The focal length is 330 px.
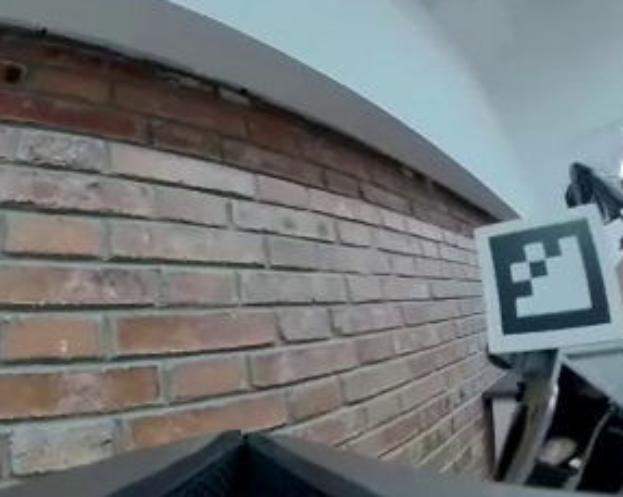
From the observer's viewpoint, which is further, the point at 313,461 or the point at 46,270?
the point at 46,270

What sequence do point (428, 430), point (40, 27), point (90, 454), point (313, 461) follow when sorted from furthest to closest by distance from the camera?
point (428, 430)
point (40, 27)
point (90, 454)
point (313, 461)

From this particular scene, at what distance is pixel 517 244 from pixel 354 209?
601mm

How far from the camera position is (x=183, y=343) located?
0.375 m

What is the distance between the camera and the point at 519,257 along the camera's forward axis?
158 mm

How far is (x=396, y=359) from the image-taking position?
0.701m

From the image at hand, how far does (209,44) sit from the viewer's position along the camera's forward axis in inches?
17.56

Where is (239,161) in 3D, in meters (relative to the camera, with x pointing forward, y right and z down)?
(0.547, -0.119, -0.151)

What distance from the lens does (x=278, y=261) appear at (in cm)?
53.9

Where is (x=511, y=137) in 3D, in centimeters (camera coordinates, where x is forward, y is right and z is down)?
(275.7, 178.4, -97.7)

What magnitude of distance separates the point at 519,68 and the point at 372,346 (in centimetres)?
338.4

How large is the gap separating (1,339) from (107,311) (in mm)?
121

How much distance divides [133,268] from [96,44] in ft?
1.166

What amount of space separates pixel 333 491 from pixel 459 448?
3.324ft

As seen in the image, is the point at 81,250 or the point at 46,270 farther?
the point at 81,250

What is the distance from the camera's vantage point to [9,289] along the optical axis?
0.250 m

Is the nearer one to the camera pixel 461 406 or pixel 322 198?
pixel 322 198

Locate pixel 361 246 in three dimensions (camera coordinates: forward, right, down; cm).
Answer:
(73.0, 11.0, -0.5)

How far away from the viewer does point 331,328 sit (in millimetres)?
579

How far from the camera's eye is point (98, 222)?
0.346m

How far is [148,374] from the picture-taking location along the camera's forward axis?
331 mm

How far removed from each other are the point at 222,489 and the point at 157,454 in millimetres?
23

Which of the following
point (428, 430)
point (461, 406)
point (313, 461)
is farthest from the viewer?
point (461, 406)
